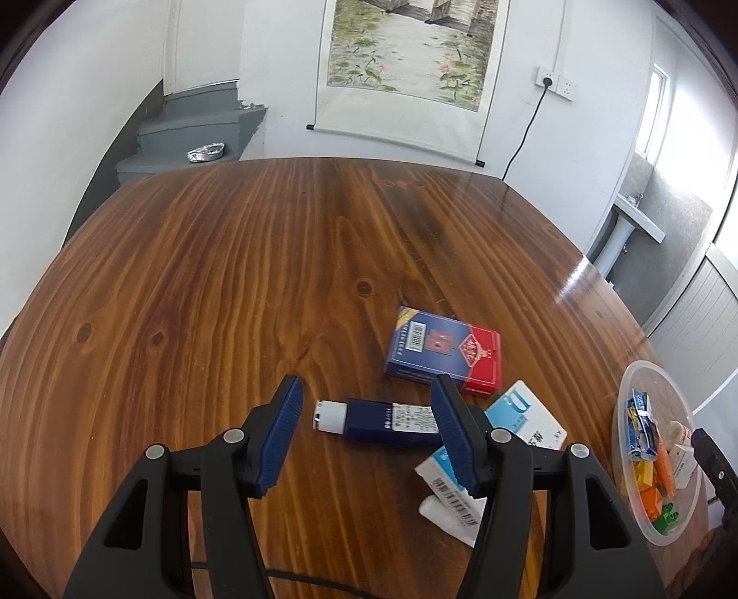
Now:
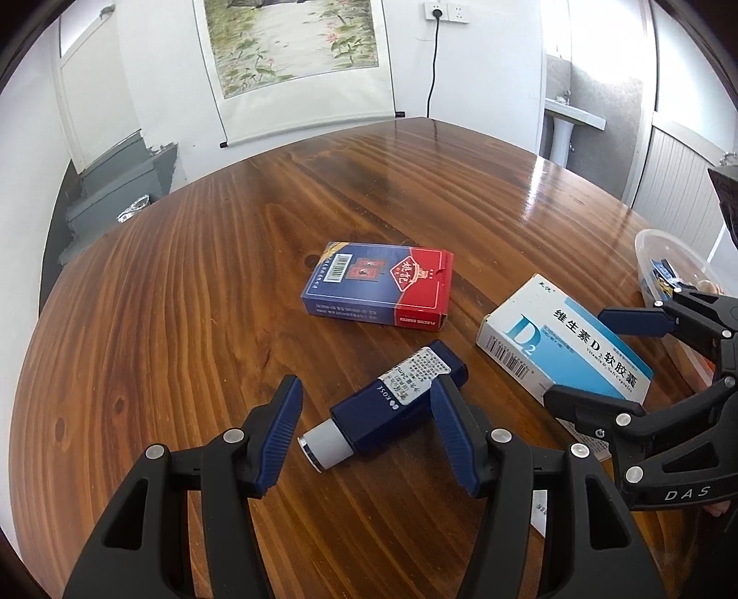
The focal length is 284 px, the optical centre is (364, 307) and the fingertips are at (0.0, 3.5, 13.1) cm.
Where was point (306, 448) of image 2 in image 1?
[317, 415]
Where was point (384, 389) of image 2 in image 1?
[389, 412]
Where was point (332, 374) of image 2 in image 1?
[350, 384]
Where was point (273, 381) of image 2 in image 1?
[304, 371]
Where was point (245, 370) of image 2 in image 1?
[284, 354]
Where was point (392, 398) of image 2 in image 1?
[390, 420]
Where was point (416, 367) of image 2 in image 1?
[419, 414]
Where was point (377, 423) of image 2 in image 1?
[369, 427]
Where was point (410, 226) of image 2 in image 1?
[449, 287]
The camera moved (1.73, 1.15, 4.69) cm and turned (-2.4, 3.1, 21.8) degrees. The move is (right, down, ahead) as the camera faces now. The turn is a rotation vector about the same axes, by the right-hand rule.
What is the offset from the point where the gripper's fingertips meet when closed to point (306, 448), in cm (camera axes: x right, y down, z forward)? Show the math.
In image 1: (317, 415)
Lens distortion: too large to triangulate
Estimated depth: about 11.4 cm
Right of the camera: about -2.6 cm
Down from the camera: about 6.3 cm
Offset = (right, down, depth) - fingertips = (-2.6, 6.3, 11.4) - (0.0, 3.5, 13.1) = (-2.6, 2.8, -1.7) cm
Between the fingers? no
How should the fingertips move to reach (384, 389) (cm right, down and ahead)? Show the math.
In image 1: (389, 412)
Lens distortion: too large to triangulate
Estimated depth: about 12.6 cm
Right of the camera = (x - centre x) * depth / focal length = (384 - 364) * 12.6 / 284 = 0.9 cm
Down from the camera = (y - centre y) * depth / focal length = (389 - 307) * 12.6 / 284 = 3.6 cm
Offset = (right, down, depth) - fingertips = (0.9, 3.6, 12.6) - (0.0, 3.5, 13.1) = (0.9, 0.1, -0.5) cm
Between the fingers? yes
